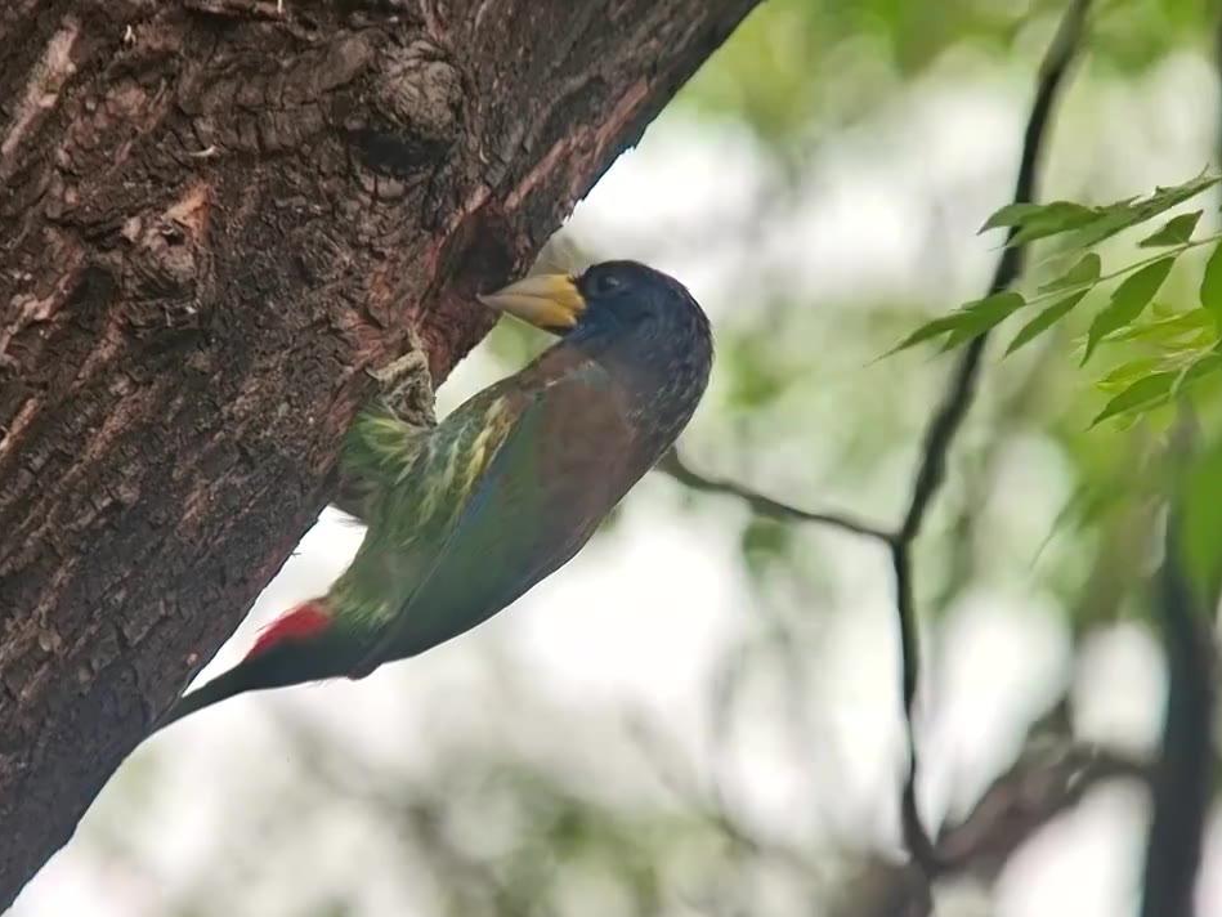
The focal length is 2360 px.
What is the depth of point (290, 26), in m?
0.771
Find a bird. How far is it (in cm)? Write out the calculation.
Pixel: (489, 474)
Endpoints: (152, 732), (686, 291)
Size in the image = √((686 − 152)² + (732 − 291)²) = 693 px
Physical size ≈ 27.5 cm
Depth = focal length × physical size ÷ size in the image = 2360 × 27.5 ÷ 693 = 93.7 cm
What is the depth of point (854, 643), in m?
1.129
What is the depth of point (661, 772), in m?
1.139
